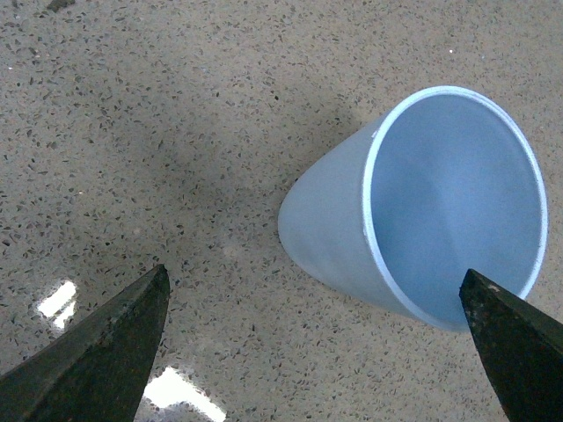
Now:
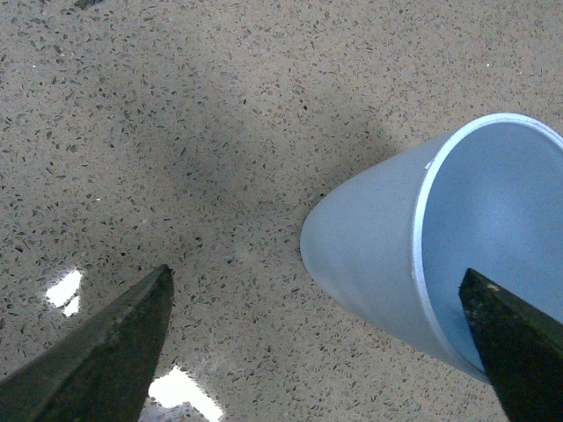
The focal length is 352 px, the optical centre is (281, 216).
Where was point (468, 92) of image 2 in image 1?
[433, 77]
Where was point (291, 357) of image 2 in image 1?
[275, 335]
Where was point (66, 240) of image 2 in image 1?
[51, 233]
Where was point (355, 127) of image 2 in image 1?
[326, 115]
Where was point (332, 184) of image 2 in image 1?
[306, 169]
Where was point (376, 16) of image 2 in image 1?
[340, 8]
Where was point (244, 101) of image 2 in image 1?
[216, 94]
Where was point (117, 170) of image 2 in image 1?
[97, 164]
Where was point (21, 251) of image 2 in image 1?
[8, 244]
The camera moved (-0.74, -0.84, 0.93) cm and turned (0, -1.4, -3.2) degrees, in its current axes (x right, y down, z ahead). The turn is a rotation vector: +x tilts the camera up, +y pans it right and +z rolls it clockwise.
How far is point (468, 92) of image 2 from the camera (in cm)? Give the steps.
Same point in image 1: (433, 77)
Lens distortion: small
With the camera's turn undone = (433, 77) rotated by (0, 1.4, 3.2) degrees = (451, 84)
Disparity in x = 451 − 468 = -17 px
Pixels from centre = 451 − 281 = 170 px
Depth = (focal length × move right − pixels from centre × move ahead) / disparity = (352 × (-0.74) − 170 × 0.93) / (-17) = (-260.48 − 158.1) / (-17) = -418.58 / (-17) = 24.6 cm
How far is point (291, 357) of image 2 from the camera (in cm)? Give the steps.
Same point in image 1: (275, 335)
Lens distortion: small
With the camera's turn undone = (275, 335) rotated by (0, 1.4, 3.2) degrees = (277, 335)
Disparity in y = 335 − 357 = -22 px
Pixels from centre = 335 − 216 = 119 px
Depth = (focal length × move down − pixels from centre × move ahead) / disparity = (352 × (-0.84) − 119 × 0.93) / (-22) = (-295.68 − 110.67) / (-22) = -406.35 / (-22) = 18.5 cm
